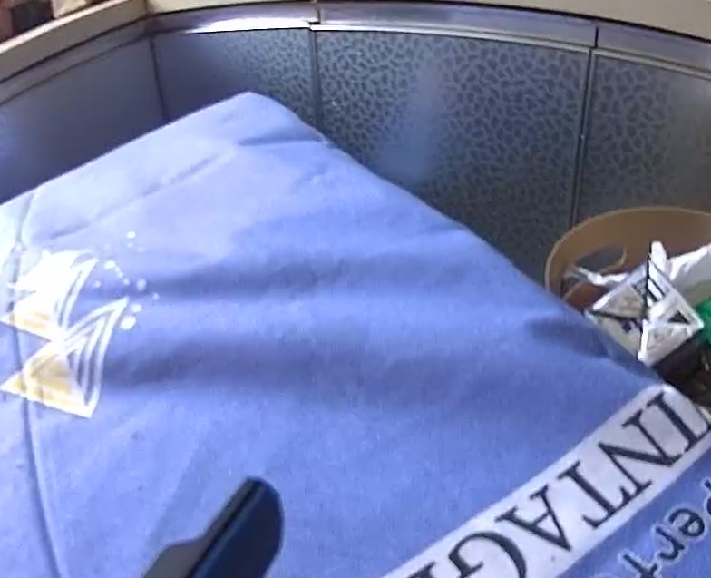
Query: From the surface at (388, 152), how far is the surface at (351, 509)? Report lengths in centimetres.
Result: 62.0 centimetres
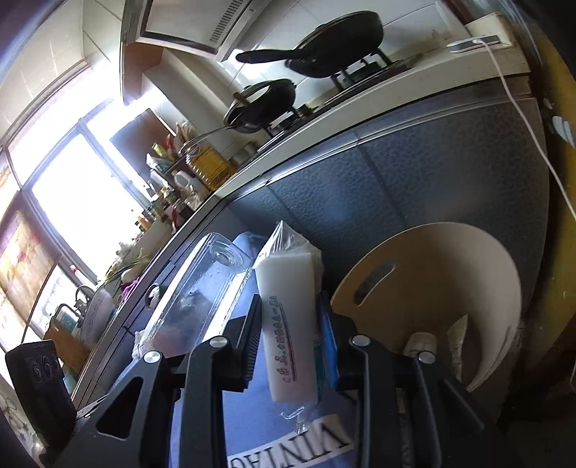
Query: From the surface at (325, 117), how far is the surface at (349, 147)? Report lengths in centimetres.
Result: 8.4 centimetres
